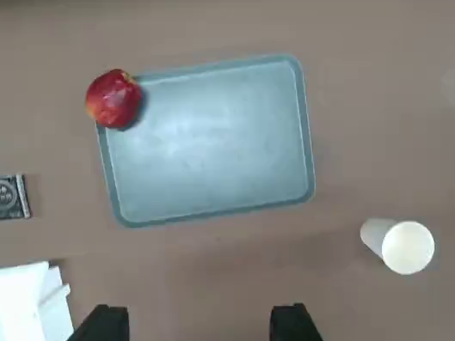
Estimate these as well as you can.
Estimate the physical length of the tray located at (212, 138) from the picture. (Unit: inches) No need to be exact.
14 inches

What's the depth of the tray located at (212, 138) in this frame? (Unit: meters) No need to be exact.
0.56 meters

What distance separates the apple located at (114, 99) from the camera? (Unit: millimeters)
512 millimeters

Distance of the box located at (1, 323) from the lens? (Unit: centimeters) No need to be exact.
60 centimeters

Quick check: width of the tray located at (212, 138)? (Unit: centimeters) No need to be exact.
25 centimeters

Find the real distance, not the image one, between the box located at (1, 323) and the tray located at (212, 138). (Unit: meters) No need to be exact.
0.50 meters

